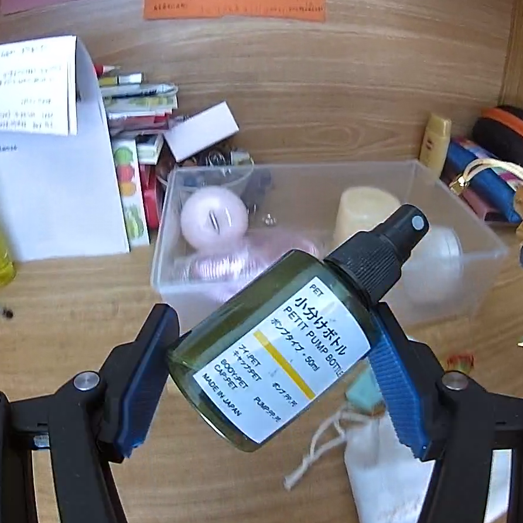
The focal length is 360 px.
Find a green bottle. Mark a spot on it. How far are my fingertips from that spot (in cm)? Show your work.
Where the fingertips would meet: at (271, 311), depth ≈ 13.1 cm
Green bottle: at (250, 366), depth ≈ 8.6 cm
Ahead = object depth − fingertip depth = 8.6 − 13.1 = -4.5 cm
Right of the fingertips ≈ -0.5 cm
Down from the fingertips ≈ 0.3 cm
Total distance = √(ahead² + right² + down²) = √((-4.5)² + (-0.5)² + 0.3²) = 4.5 cm
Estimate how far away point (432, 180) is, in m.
0.334
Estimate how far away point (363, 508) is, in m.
0.130
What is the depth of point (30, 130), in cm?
22.0
